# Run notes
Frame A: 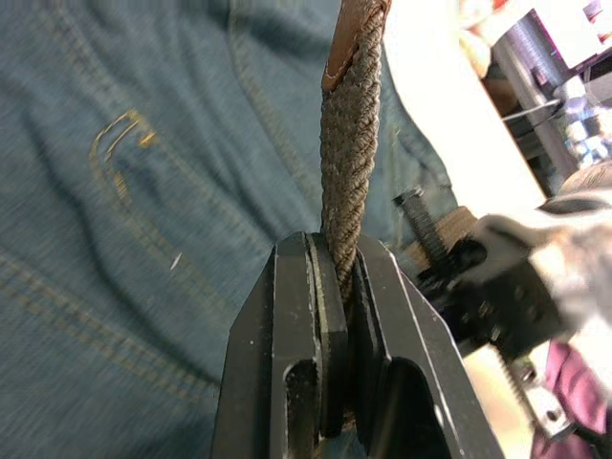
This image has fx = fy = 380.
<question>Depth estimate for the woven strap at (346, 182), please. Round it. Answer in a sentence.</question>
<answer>Judging by eye, the woven strap at (346, 182) is 3 inches from the camera.</answer>
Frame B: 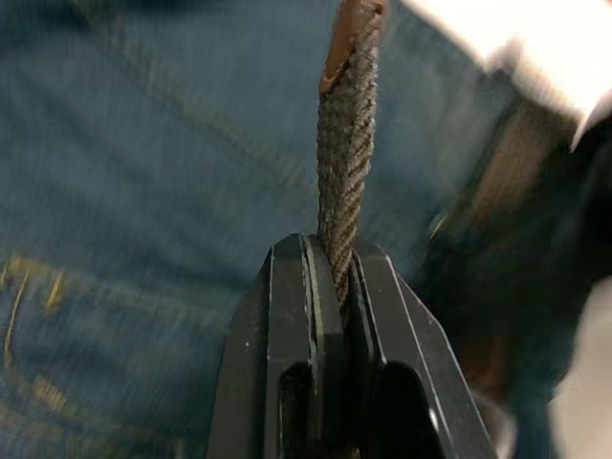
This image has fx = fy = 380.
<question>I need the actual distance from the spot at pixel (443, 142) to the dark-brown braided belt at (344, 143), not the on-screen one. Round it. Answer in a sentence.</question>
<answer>The distance from the spot at pixel (443, 142) to the dark-brown braided belt at (344, 143) is 8 inches.</answer>
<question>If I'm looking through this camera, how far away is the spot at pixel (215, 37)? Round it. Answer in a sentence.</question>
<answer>The distance from the camera to the spot at pixel (215, 37) is 8 inches.</answer>
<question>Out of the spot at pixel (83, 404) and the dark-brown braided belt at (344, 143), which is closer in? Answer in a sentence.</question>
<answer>Of the dark-brown braided belt at (344, 143) and the spot at pixel (83, 404), the one nearer the lens is the dark-brown braided belt at (344, 143).</answer>
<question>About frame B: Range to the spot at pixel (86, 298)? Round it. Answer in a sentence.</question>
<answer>In camera coordinates, the spot at pixel (86, 298) has a depth of 5 inches.</answer>
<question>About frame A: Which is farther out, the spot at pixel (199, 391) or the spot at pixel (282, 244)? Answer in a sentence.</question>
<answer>For the spot at pixel (199, 391) versus the spot at pixel (282, 244), the deeper object is the spot at pixel (199, 391).</answer>
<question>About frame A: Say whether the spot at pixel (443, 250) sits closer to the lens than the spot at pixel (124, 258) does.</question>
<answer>nope</answer>
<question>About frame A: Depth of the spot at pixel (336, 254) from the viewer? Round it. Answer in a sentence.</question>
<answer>Measured from the camera, the spot at pixel (336, 254) is 3 inches away.</answer>
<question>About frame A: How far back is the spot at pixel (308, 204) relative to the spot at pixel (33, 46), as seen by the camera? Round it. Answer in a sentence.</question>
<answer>The spot at pixel (308, 204) sits deeper in the scene than the spot at pixel (33, 46), by 2 inches.</answer>
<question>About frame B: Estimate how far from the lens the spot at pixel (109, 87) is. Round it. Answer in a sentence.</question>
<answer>In camera coordinates, the spot at pixel (109, 87) has a depth of 6 inches.</answer>
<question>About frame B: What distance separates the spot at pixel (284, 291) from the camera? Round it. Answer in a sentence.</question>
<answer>Relative to the camera, the spot at pixel (284, 291) sits at a depth of 3 inches.</answer>
